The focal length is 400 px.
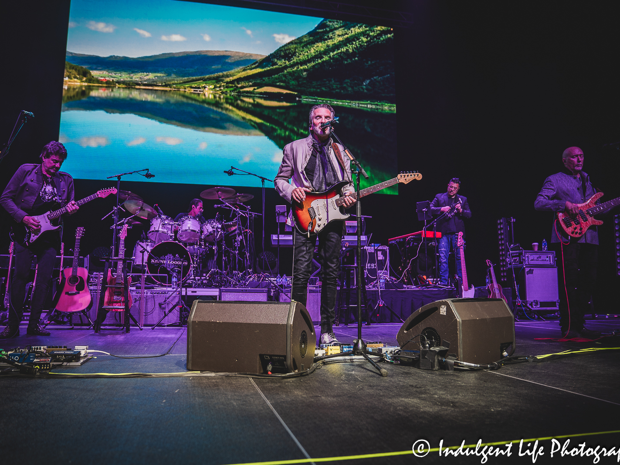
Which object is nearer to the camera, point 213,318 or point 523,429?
point 523,429

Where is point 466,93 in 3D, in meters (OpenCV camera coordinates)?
(3.49, -3.10, 9.11)

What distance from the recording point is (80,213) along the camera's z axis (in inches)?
336

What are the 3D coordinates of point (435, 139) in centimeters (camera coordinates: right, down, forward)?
(298, -223, 970)

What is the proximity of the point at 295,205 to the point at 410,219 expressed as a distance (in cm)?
724

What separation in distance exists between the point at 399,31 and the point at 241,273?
6.82 meters

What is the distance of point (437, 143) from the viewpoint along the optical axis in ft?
31.8

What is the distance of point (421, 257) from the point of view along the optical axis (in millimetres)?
8943

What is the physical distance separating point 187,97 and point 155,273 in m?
3.79

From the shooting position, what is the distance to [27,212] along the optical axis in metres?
4.25

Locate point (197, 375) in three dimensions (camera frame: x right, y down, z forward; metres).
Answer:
(-0.63, 0.81, 2.24)

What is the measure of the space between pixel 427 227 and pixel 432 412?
7.28 m

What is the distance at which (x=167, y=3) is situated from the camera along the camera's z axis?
26.7 ft

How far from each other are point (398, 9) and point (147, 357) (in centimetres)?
935

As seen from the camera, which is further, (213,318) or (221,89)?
(221,89)

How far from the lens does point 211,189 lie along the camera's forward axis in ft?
24.3

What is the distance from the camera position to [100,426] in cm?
138

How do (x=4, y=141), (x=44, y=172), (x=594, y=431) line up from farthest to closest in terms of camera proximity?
(x=4, y=141) > (x=44, y=172) > (x=594, y=431)

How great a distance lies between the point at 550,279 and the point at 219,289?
6.04 meters

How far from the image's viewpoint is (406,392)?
1.92 m

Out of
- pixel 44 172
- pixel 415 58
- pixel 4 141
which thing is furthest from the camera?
pixel 415 58

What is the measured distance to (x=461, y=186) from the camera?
9.58 m
